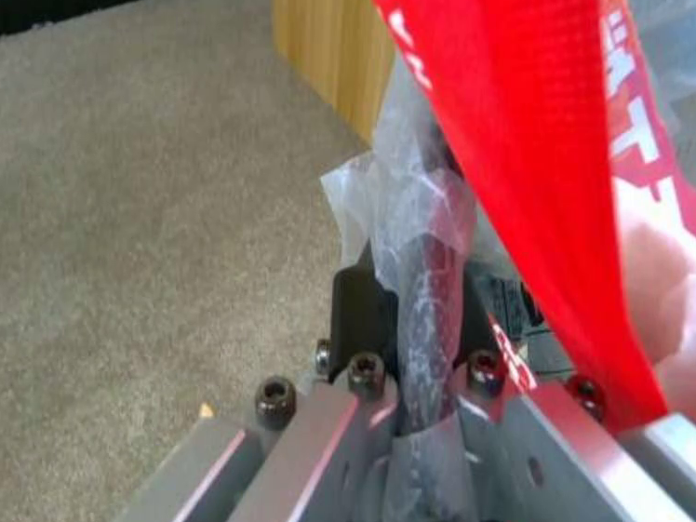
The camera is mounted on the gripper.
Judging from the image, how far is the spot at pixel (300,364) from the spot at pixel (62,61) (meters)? 0.570 m
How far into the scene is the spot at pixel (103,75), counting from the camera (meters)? 0.706 m
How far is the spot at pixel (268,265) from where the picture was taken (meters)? 0.527 m
